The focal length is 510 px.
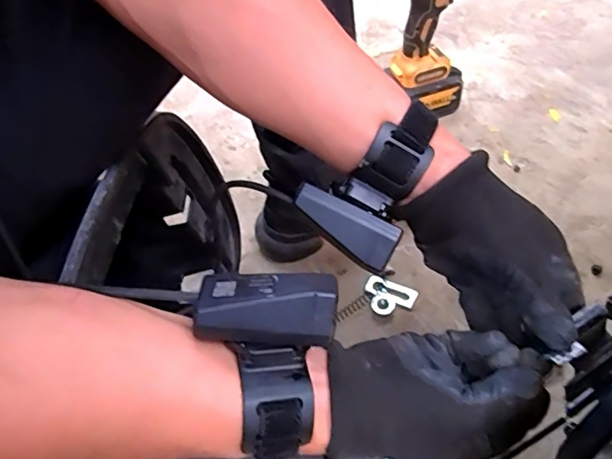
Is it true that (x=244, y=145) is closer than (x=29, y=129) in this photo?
No

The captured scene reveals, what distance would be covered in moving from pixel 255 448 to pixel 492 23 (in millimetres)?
950

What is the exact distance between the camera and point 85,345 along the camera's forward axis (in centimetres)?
22.8

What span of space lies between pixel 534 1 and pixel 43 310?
107.2 centimetres

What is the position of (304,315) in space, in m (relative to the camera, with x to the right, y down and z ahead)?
(0.000, 0.042, 0.251)

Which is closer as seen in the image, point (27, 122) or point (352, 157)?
point (352, 157)

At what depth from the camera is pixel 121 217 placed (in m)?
0.439

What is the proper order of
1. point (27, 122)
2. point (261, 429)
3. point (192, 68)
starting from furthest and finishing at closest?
point (27, 122) → point (192, 68) → point (261, 429)

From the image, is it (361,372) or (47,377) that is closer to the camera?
(47,377)

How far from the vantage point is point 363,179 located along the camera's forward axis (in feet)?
0.997

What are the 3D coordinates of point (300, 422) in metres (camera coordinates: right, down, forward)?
(-0.002, 0.095, 0.253)

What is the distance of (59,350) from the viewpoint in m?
0.222

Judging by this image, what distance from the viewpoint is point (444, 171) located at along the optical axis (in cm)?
29.5

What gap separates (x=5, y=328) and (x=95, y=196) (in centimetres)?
19.6

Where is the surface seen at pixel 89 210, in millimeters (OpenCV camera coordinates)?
(-161, -14, 395)

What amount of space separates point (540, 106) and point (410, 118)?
2.009 ft

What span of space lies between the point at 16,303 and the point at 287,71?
16.8cm

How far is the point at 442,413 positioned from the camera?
28.0 centimetres

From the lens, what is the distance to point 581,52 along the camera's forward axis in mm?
868

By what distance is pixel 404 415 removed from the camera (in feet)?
0.916

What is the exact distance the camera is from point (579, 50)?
0.874 metres

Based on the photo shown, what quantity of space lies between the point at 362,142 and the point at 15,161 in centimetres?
22.9

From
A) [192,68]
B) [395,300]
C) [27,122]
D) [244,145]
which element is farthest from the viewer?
[244,145]
